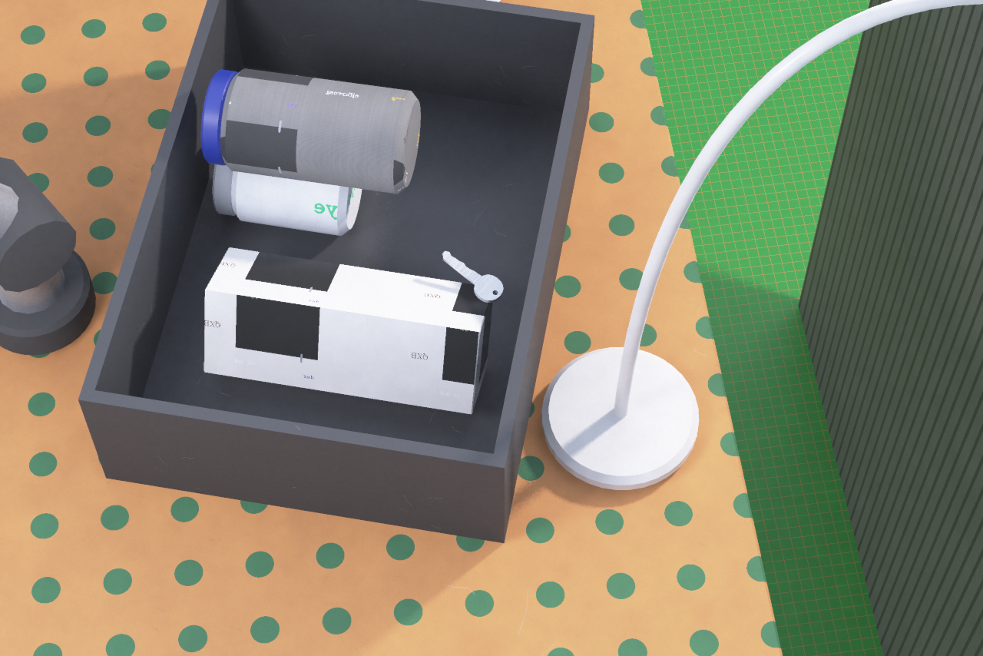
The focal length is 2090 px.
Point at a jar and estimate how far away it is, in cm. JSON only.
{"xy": [311, 129], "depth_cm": 152.8}
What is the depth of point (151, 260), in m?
1.546
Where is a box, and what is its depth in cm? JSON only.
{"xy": [346, 330], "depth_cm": 151.6}
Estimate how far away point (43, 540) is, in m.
1.522
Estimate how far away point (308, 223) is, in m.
1.616
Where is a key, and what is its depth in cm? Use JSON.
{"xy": [479, 282], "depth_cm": 153.8}
